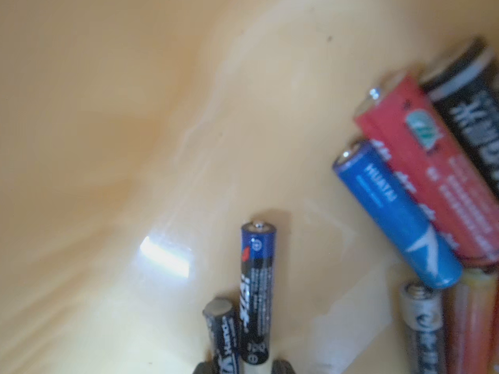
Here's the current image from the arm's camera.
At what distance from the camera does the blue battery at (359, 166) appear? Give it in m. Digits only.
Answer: 0.064
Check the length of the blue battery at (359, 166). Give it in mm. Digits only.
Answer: 44
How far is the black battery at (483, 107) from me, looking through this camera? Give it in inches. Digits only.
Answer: 2.2
